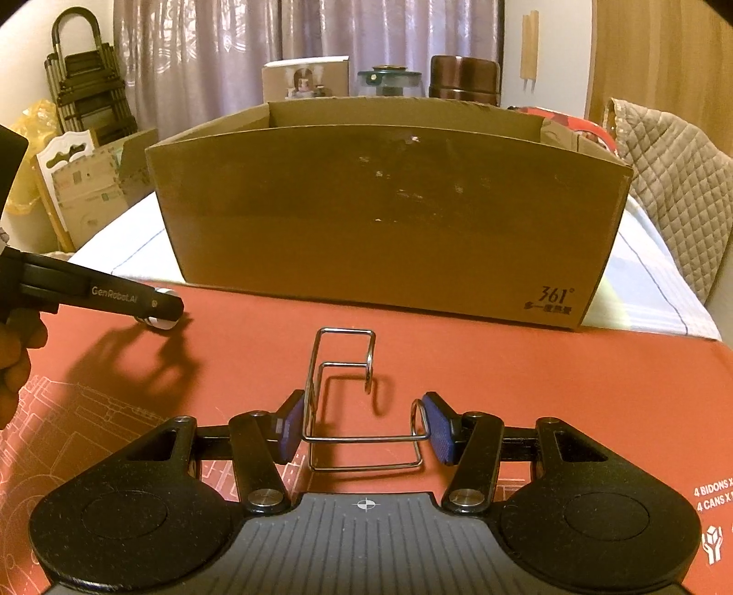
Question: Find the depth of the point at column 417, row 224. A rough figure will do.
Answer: 20 cm.

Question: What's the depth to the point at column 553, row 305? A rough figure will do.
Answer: 21 cm.

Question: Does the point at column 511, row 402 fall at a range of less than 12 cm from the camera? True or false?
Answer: False.

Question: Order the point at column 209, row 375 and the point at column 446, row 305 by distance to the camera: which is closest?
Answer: The point at column 209, row 375.

